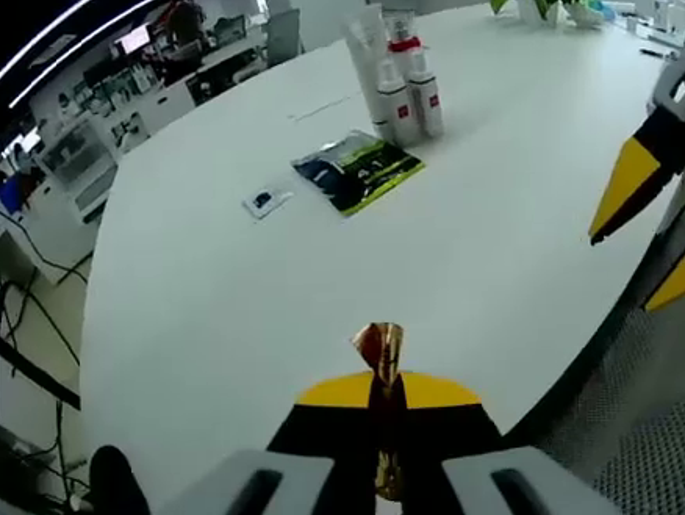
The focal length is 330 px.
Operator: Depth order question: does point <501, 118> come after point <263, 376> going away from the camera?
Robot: yes
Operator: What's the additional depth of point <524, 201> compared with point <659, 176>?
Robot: approximately 19.9 cm
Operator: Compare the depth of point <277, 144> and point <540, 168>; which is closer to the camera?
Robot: point <540, 168>
